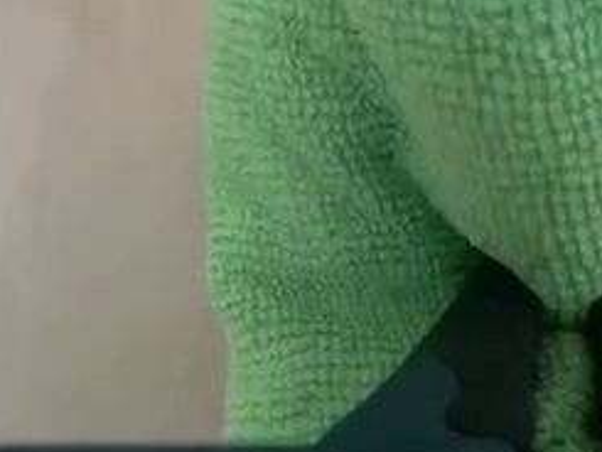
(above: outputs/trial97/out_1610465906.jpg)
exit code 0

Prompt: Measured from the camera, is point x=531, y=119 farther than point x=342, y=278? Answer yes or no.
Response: No.

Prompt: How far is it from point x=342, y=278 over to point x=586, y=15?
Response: 1.8 inches.

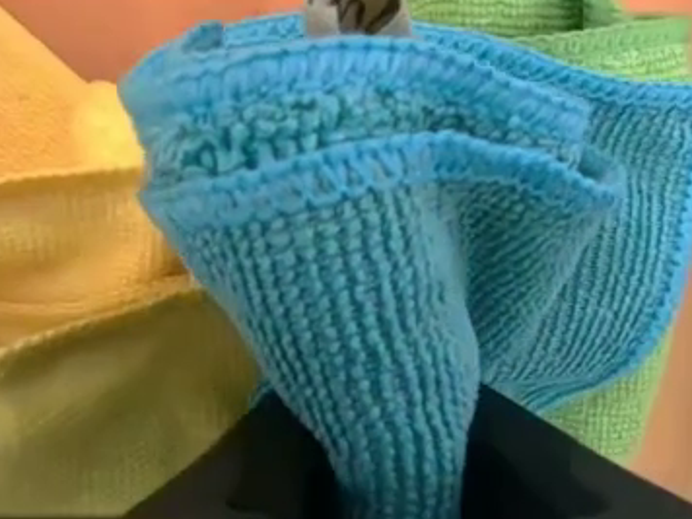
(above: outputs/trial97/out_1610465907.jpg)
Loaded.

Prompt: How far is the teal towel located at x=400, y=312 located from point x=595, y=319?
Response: 2.2 inches.

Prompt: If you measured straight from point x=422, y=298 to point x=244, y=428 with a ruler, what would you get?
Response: 1.1 inches.

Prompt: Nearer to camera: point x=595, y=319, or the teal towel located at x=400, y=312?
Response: The teal towel located at x=400, y=312.

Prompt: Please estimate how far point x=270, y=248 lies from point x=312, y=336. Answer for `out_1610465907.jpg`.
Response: 0.4 inches.

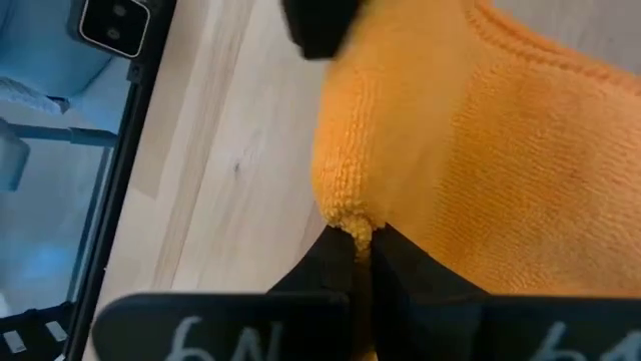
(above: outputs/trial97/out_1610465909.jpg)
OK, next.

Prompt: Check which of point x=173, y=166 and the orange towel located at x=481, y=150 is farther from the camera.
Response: Point x=173, y=166.

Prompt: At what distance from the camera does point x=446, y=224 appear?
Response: 5.4 inches.

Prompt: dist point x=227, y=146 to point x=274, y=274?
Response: 3.5 inches.

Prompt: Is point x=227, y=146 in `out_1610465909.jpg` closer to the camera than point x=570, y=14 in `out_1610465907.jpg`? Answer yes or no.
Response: No.

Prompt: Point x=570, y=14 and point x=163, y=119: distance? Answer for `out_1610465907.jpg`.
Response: 3.9 inches.

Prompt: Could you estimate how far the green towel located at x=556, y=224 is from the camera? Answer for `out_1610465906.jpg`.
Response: 3.4 inches.

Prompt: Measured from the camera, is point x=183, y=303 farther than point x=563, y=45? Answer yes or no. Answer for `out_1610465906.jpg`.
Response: Yes.

